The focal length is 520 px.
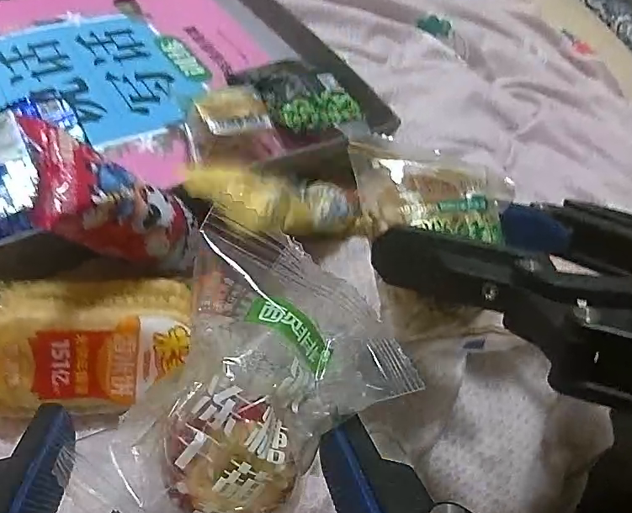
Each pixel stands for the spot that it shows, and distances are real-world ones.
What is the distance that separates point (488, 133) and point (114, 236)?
0.279 metres

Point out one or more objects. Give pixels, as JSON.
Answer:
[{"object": "clear candy packet", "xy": [255, 429]}]

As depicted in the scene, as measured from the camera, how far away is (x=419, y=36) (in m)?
0.410

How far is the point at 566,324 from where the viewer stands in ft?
0.352

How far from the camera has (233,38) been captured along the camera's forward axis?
320 mm

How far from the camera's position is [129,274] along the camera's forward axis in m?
0.170

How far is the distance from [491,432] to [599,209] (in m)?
0.106

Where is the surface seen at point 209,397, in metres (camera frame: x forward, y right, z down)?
(0.095, -0.020, 0.027)

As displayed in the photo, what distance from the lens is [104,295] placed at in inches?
6.20

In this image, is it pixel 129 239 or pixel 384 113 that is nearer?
pixel 129 239

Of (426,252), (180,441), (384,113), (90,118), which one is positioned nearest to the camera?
(180,441)

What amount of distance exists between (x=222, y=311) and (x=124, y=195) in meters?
0.065

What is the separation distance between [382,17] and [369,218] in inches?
11.70

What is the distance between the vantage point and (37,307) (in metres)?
0.142

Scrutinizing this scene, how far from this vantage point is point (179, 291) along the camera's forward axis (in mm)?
174

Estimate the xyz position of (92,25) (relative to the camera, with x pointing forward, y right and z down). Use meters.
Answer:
(0.281, -0.133, -0.148)

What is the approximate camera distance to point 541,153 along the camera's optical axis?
0.374 meters

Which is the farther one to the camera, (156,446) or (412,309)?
(412,309)
